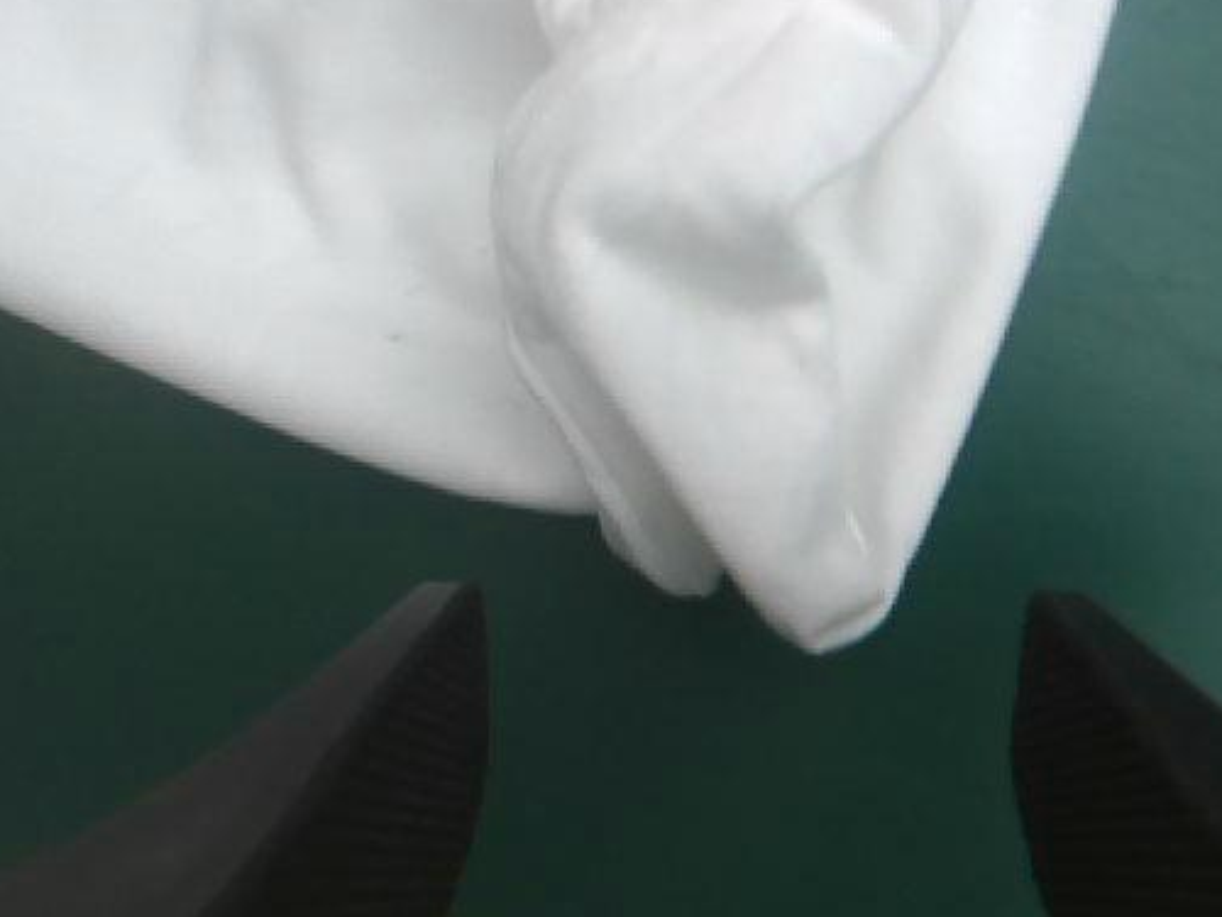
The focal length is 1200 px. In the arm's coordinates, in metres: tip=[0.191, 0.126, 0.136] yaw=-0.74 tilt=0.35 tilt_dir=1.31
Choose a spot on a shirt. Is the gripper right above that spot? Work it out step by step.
Shirt: at (793, 438)
Where the gripper would land: (788, 598)
Offset right in the image ≈ 0.000 m
Offset up in the image ≈ 0.021 m
Image right, in the arm's axes = (cos(yaw), sin(yaw)) = (cos(-0.74), sin(-0.74)) = (0.738, -0.674)
Image up, in the arm's axes = (-sin(yaw), cos(yaw)) = (0.674, 0.738)
Move = offset right × image right + offset up × image up = 0.000 × (0.738, -0.674) + 0.021 × (0.674, 0.738) = (0.014, 0.015) m
New position = tip + move = (0.191, 0.126) + (0.014, 0.015) = (0.205, 0.141) m
Length of the move = √(0.014² + 0.015²) = 0.021 m
Lined up (within 0.02 m)? 0.021 ≥ 0.02, so no
